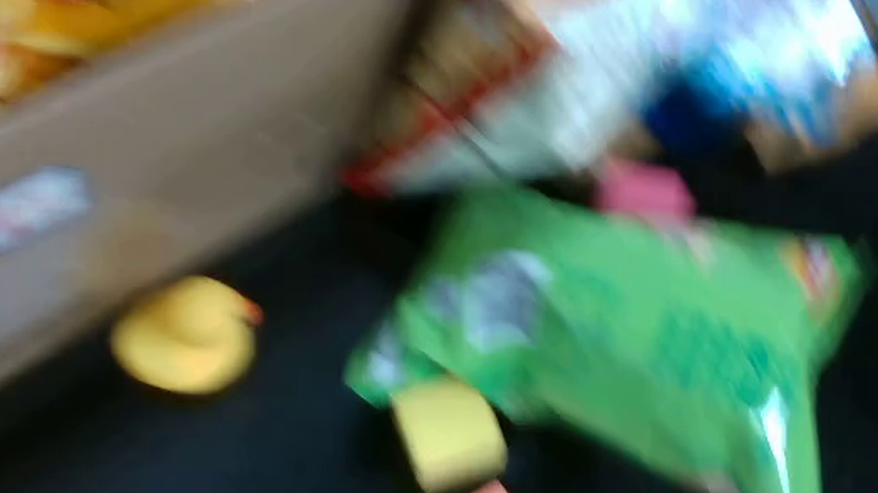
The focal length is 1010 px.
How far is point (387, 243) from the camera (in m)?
0.479
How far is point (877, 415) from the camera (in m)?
0.471
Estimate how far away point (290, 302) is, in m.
0.460
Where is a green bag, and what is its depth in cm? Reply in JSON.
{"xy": [655, 344], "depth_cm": 36.7}
